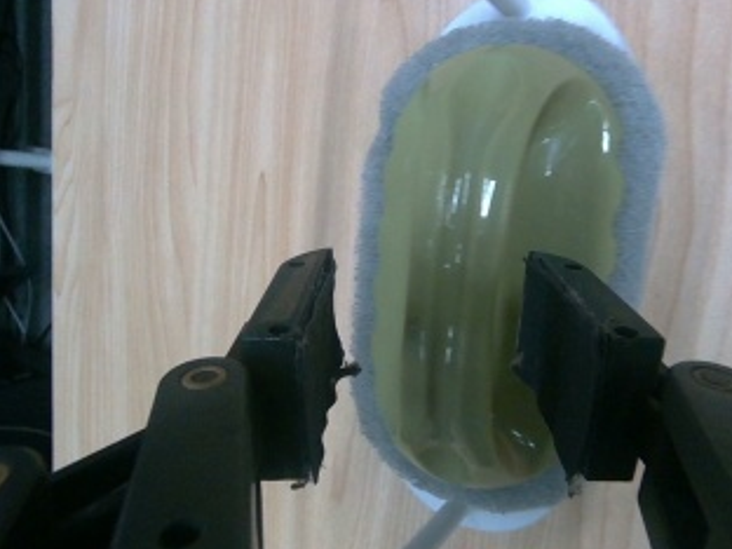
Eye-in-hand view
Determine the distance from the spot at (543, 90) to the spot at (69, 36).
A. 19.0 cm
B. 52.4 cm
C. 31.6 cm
C.
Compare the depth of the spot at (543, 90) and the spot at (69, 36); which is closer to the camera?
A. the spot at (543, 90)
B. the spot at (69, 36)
A.
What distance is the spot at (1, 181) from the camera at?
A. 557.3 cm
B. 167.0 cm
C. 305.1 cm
B.
